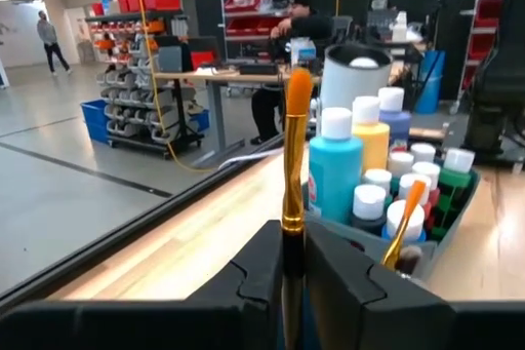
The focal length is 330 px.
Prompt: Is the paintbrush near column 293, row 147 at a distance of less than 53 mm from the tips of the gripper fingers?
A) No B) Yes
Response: B

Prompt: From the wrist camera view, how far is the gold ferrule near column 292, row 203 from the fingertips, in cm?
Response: 1.7 cm

